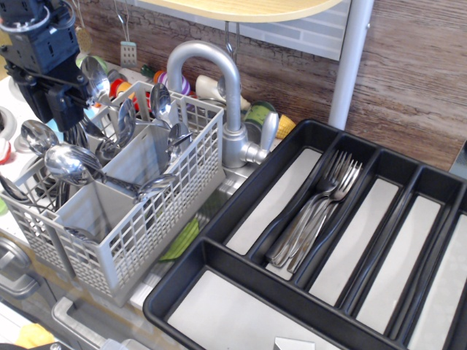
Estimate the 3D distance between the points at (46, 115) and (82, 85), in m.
0.087
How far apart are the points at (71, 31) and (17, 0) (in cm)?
5.6
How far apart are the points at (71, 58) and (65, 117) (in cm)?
5.3
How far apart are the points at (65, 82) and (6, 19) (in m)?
0.062
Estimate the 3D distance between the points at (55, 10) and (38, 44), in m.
0.032
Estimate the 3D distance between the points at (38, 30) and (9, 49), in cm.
7.2
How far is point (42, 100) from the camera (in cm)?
42.4
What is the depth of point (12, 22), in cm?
34.7
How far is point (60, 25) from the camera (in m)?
0.373
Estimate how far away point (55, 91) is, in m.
0.387
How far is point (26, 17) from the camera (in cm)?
34.5
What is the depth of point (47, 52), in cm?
37.2
